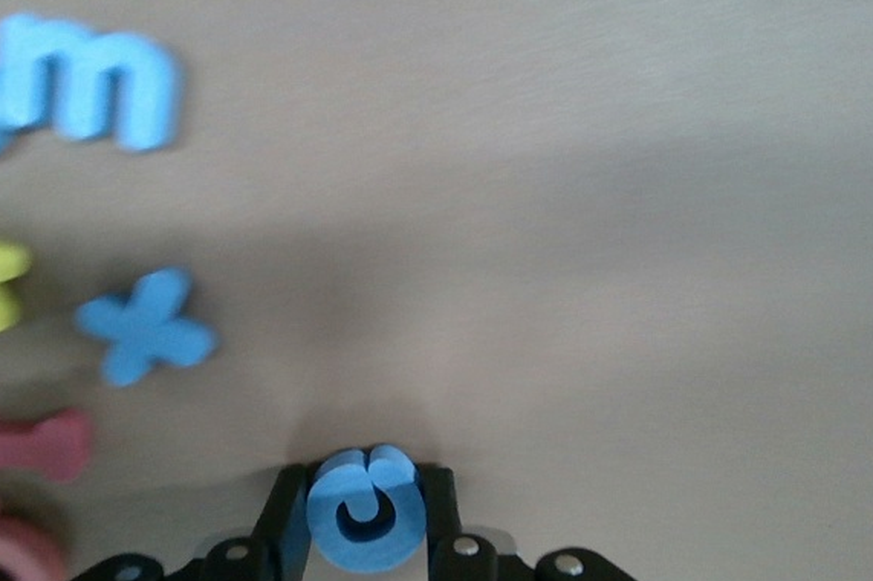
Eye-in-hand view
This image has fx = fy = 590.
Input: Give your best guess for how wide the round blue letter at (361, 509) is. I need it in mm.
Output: 29 mm
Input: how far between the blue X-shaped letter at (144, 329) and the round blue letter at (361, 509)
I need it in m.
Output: 0.068 m
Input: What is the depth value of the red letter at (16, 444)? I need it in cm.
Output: 14.4 cm
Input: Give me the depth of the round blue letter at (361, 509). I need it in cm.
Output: 14.2 cm
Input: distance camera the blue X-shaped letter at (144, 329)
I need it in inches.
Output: 5.5 in
